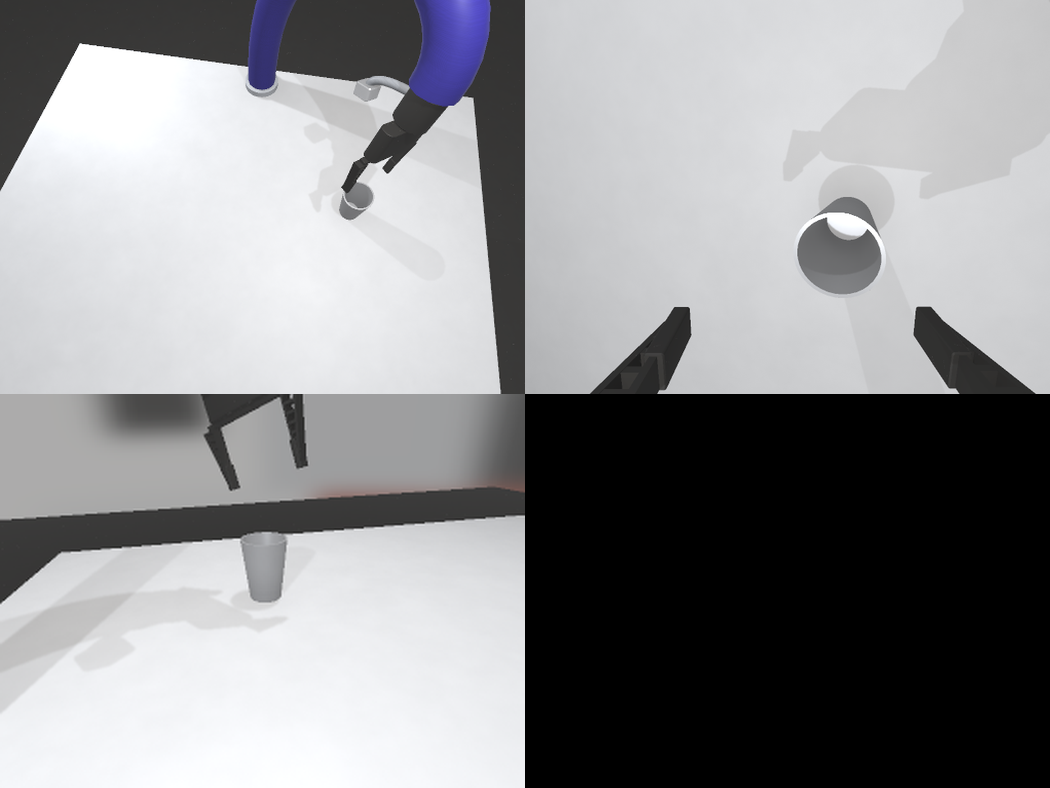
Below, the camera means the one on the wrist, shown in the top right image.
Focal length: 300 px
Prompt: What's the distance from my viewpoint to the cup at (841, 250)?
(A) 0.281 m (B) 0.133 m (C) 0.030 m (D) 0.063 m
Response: A

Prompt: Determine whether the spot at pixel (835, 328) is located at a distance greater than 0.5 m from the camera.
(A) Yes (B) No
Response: B

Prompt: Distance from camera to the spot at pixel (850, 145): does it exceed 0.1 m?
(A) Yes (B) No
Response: A

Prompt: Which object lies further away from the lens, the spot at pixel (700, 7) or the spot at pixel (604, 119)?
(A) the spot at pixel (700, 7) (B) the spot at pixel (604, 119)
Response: B

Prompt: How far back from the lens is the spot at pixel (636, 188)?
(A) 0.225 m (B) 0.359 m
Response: B

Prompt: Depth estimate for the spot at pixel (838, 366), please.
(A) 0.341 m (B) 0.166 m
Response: A

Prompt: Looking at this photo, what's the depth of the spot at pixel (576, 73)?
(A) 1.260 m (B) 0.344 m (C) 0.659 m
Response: B

